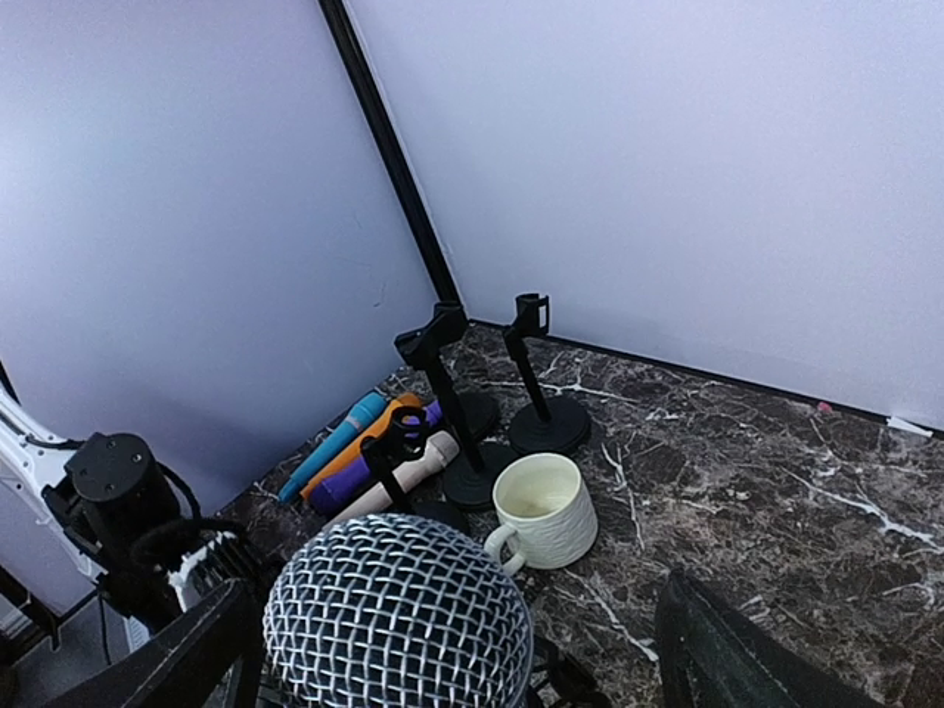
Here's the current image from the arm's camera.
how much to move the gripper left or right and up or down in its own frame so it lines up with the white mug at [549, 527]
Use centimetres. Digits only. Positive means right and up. 8.5, -25.7
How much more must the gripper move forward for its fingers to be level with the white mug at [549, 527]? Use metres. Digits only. 0.279
